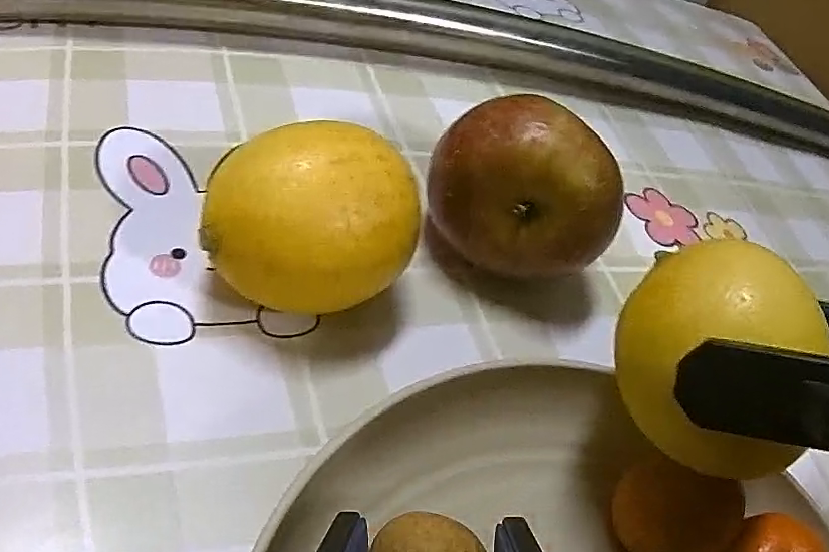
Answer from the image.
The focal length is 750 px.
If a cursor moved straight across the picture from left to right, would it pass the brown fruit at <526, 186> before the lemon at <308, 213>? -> no
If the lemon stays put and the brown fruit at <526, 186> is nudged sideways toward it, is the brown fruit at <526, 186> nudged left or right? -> left
